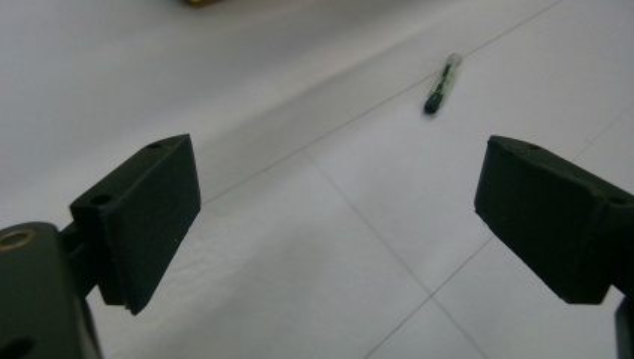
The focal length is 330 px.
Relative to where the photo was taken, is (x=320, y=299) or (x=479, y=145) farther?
(x=479, y=145)

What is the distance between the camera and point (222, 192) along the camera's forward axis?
0.15 metres

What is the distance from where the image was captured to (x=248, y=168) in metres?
0.16

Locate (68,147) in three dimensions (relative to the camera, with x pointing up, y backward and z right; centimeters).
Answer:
(1.7, -16.5, -12.8)

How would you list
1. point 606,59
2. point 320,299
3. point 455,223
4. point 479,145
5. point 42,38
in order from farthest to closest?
point 606,59
point 42,38
point 479,145
point 455,223
point 320,299

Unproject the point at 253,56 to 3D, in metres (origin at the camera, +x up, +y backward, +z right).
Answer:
(0.079, -0.207, -0.041)

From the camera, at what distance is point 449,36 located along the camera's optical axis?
0.753 feet

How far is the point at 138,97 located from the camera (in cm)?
18.4

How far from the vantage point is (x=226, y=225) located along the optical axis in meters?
0.15

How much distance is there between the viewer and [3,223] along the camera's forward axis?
144 mm

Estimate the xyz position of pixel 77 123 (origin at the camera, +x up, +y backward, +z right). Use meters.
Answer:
(0.030, -0.173, -0.129)

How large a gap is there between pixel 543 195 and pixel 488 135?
0.405ft

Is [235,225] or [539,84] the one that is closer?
[235,225]

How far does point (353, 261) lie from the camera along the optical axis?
0.471 ft

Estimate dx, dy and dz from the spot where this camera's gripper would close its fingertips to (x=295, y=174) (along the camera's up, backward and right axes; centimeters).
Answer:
(-0.2, -5.5, -1.6)

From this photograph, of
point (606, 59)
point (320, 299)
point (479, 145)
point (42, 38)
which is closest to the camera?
point (320, 299)

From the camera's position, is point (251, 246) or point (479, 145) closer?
point (251, 246)

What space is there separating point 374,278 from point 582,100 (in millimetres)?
183

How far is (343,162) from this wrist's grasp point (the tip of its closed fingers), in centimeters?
6.1

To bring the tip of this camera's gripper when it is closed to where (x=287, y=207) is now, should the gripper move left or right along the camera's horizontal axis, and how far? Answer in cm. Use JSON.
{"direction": "left", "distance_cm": 1.9}

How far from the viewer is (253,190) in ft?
0.51

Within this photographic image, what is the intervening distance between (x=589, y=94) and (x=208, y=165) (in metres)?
0.24

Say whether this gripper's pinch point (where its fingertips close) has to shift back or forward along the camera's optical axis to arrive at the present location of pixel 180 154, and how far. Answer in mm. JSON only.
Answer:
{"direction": "back", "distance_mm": 20}

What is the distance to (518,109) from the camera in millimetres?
196

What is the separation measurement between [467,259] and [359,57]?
13.9 centimetres

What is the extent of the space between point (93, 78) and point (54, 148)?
50 millimetres

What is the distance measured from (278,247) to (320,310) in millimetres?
32
